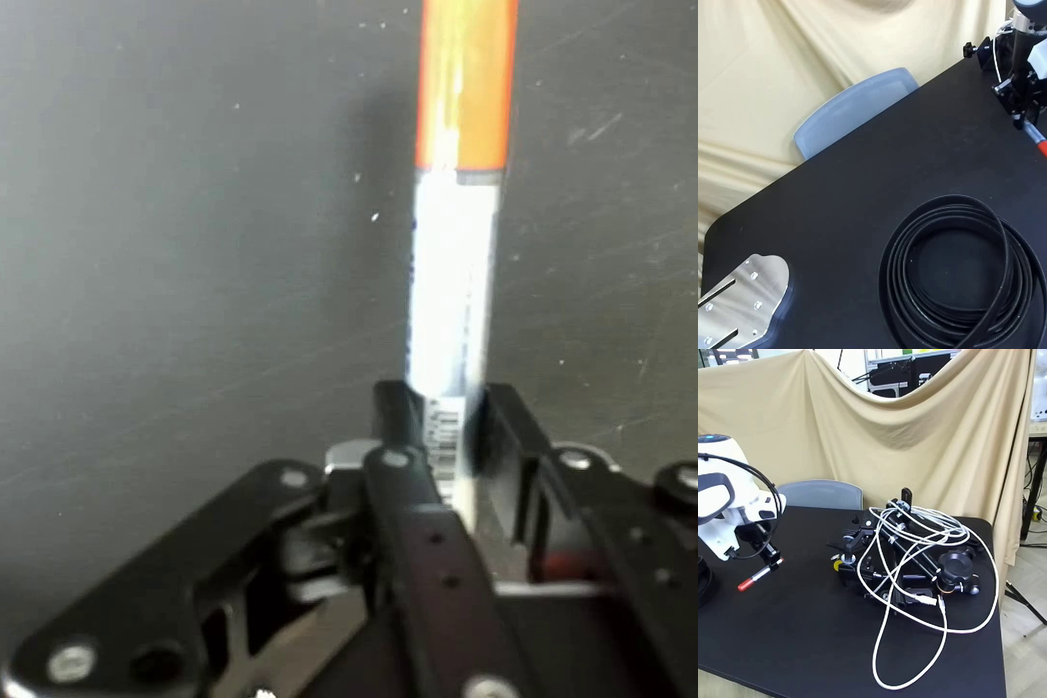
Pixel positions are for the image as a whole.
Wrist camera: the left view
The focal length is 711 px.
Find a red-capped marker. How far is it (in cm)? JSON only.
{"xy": [454, 267], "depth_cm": 14.9}
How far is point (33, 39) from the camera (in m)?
0.18
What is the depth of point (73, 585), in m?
0.26
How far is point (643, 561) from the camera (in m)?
0.09
